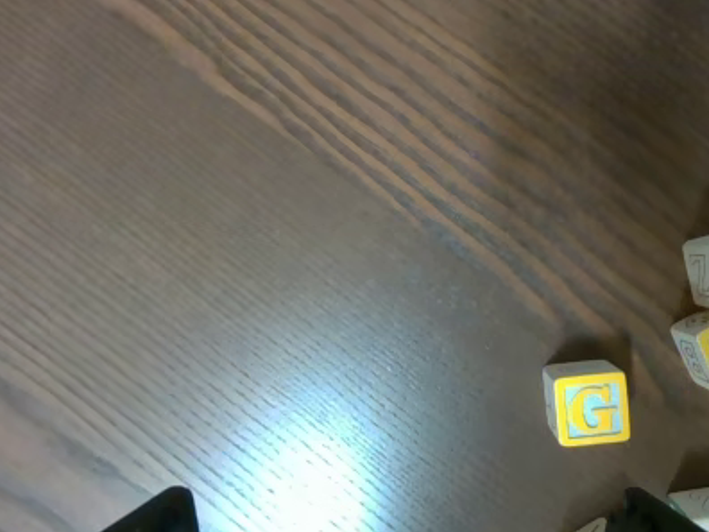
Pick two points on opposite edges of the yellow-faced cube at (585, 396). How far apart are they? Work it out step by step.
True size: about 3.4 cm
Edge pixels: (583, 363), (590, 443)
Size in pixels = sqrt((590 - 583)^2 + (443 - 363)^2) = 80 px
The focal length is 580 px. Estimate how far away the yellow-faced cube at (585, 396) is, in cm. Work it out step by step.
Depth = focal length * true size / size in pixels = 580 * 3.4 / 80 = 24.6 cm
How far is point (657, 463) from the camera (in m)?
0.274
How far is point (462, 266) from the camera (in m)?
0.272
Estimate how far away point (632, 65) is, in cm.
25.8
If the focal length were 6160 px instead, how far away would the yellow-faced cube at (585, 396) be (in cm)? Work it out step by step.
Depth = focal length * true size / size in pixels = 6160 * 3.4 / 80 = 261.8 cm
